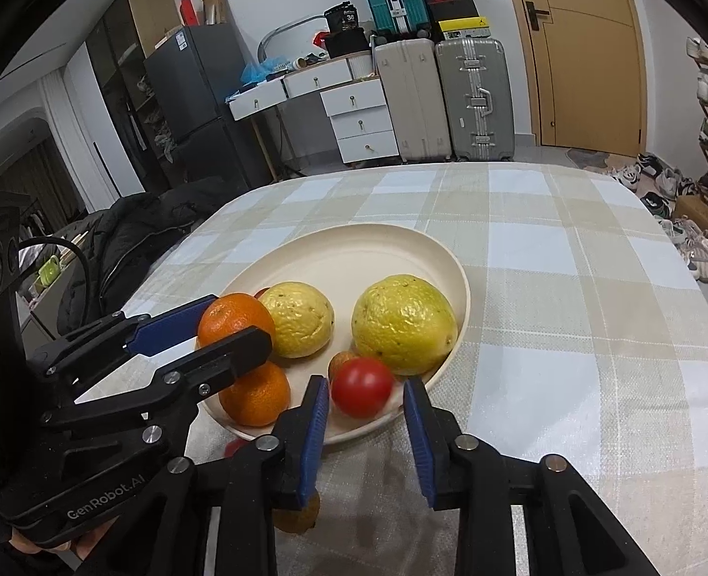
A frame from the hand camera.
### Looking from the camera, how much further away is the point at 280,60 than the point at 435,368? (in feet)
about 6.3 ft

### Can you estimate how far the point at 280,60 is from the point at 264,455? (in feet)
about 9.6 ft

### The point at 523,138 and the point at 435,368: distance? (in feet)
about 9.3 ft

